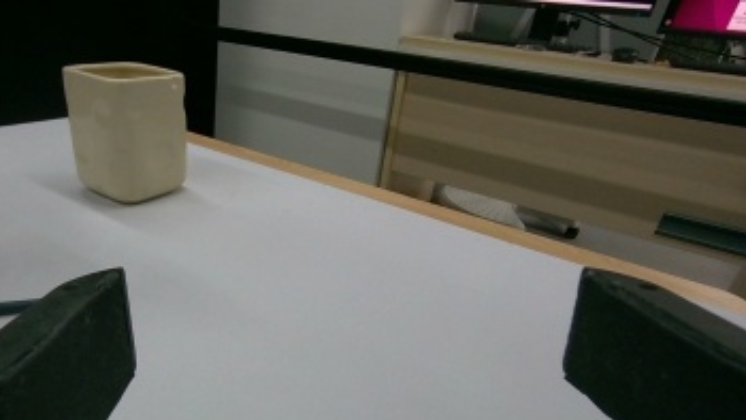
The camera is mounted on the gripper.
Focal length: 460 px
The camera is 6.5 in above the work surface.
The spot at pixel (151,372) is 0.0 in above the work surface.
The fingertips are 4.3 in off the work surface.
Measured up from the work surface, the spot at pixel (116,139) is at 2.4 in.
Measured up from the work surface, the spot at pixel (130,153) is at 2.0 in.
